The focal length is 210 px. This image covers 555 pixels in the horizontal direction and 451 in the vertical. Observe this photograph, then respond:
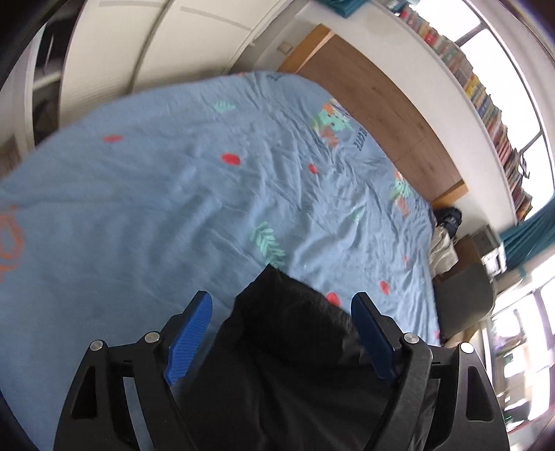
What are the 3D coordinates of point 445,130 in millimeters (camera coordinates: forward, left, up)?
(1013, -1139, 732)

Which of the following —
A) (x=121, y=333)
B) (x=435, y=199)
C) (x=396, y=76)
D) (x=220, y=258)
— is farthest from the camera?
(x=435, y=199)

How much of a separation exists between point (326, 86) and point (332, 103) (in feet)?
0.805

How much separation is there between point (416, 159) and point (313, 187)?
1.132 meters

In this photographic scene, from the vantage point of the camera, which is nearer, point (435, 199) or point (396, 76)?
point (396, 76)

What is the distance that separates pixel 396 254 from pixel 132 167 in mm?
854

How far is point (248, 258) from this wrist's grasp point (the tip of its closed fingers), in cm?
21.2

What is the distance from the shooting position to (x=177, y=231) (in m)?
0.282

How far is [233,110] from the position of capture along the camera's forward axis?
55.9cm

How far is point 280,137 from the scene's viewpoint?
627 mm

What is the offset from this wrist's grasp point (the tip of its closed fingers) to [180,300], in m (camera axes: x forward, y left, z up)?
(0.111, 0.128, -0.047)

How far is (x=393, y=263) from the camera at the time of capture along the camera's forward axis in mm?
692

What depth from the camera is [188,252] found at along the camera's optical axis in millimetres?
279

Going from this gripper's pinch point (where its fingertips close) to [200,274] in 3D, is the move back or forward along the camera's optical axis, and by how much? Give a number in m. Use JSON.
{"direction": "forward", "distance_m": 0.145}

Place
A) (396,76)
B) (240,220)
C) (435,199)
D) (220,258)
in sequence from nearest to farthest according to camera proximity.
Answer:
(220,258) < (240,220) < (396,76) < (435,199)

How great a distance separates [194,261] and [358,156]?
0.962 m

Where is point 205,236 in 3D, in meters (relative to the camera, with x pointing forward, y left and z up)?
(0.307, 0.114, -0.001)

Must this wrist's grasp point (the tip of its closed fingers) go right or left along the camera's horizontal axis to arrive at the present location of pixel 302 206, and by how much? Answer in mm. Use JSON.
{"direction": "right", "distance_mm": 49}

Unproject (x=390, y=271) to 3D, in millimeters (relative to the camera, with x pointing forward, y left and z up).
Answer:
(643, -363, -117)

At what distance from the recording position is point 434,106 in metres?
0.950

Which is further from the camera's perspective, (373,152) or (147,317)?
(373,152)

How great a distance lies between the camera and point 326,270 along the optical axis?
43.8cm

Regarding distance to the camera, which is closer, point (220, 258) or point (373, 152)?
point (220, 258)

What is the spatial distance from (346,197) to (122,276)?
668mm

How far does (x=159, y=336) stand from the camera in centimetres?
6.7

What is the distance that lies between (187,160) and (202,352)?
327mm

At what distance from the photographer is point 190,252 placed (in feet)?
0.922
